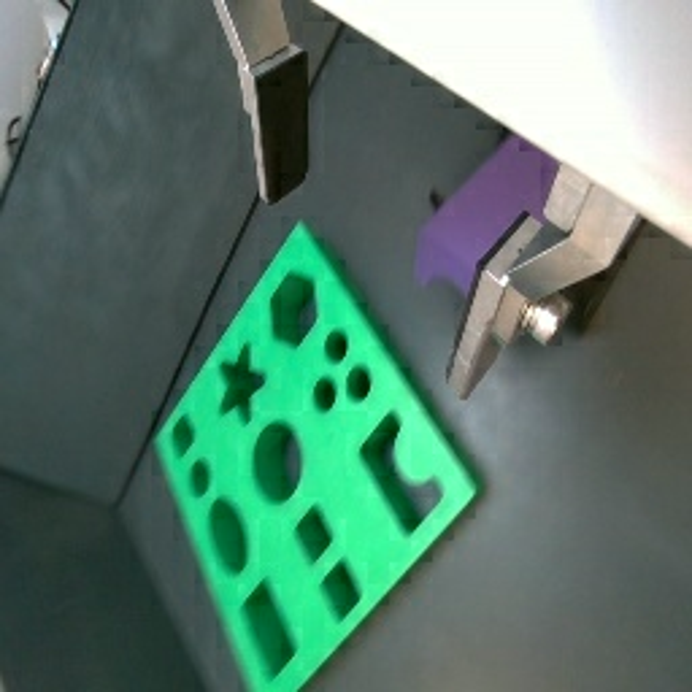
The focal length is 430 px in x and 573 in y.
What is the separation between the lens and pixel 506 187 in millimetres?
267

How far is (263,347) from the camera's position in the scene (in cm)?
38.8

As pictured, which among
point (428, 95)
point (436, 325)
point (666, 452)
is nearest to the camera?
point (666, 452)

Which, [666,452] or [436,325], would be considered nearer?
[666,452]

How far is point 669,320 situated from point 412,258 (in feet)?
0.637

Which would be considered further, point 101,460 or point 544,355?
point 101,460

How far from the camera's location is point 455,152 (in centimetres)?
37.8

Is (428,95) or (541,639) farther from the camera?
(428,95)

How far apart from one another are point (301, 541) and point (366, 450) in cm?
8.0

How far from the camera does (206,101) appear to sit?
1.423 feet

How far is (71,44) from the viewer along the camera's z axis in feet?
1.302

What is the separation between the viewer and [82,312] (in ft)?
1.498

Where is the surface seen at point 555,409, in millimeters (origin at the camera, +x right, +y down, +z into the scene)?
(165, 35, 319)

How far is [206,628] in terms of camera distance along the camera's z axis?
0.443 meters

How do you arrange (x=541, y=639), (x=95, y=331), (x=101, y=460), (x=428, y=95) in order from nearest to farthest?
(x=541, y=639)
(x=428, y=95)
(x=95, y=331)
(x=101, y=460)

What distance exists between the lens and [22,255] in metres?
0.430

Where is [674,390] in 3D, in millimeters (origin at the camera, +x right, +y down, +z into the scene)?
(230, 22, 287)

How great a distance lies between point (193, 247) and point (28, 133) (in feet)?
0.555

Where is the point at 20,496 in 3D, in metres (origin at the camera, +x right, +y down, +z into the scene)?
(-0.359, 0.125, 0.473)

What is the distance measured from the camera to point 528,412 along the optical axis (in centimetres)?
32.7

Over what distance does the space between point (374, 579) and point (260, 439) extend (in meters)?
0.137

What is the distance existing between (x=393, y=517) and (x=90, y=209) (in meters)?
0.379

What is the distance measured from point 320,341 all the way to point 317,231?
0.115 metres
